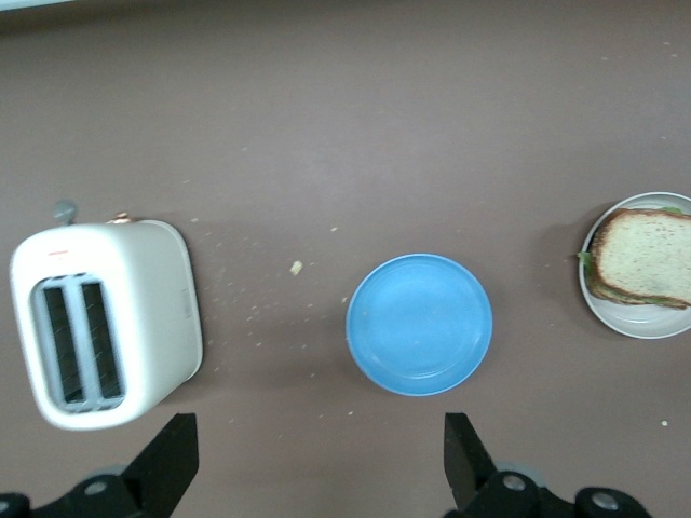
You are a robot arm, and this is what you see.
what depth is the toaster at
A) 9.1 centimetres
B) 19.9 centimetres
C) 43.8 centimetres
Answer: C
How far left or right should I steer the arm to line up with the toaster?
A) 24.9 centimetres left
B) 24.9 centimetres right
Answer: A
